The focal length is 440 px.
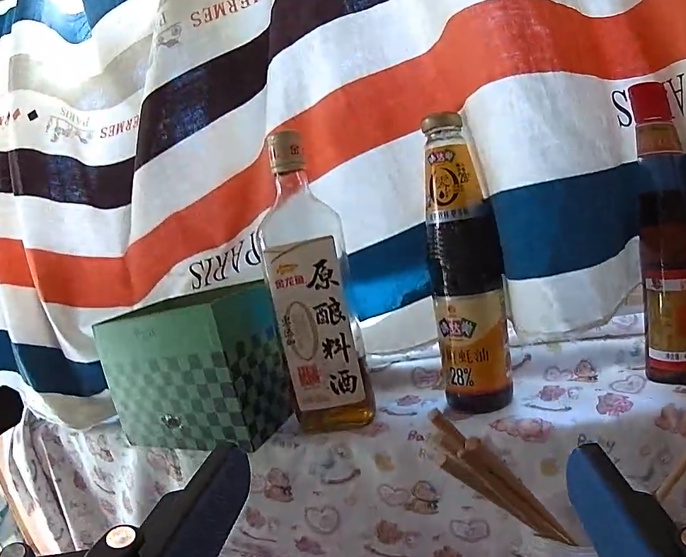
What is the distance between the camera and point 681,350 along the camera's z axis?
0.878 feet

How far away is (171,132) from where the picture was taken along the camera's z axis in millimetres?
404

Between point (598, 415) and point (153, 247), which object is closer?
point (598, 415)

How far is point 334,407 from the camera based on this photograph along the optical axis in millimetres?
357

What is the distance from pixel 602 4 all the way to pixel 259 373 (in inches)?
18.16

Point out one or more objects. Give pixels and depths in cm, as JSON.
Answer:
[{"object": "red-capped bottle", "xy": [675, 246], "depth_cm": 26.9}, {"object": "cooking wine bottle", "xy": [318, 303], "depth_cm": 34.7}, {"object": "dark sauce bottle", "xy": [466, 274], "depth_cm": 32.2}, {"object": "green checkered box", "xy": [190, 374], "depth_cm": 35.1}]

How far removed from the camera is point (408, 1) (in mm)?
326

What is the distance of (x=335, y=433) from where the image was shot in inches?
13.92

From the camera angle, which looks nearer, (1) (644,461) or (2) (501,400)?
(1) (644,461)

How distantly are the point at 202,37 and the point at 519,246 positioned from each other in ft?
1.210

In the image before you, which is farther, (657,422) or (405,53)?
(405,53)

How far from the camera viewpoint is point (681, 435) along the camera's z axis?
0.239 metres

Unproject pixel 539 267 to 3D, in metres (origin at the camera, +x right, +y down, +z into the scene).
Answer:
(0.134, -0.010, 0.276)

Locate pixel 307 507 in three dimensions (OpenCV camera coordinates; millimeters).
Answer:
(-38, 205, 356)

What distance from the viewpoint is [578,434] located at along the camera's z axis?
0.270 meters

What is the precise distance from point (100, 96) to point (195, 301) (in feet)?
1.100

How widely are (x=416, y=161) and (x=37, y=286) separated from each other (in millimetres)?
471

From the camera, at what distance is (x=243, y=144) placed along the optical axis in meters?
0.445
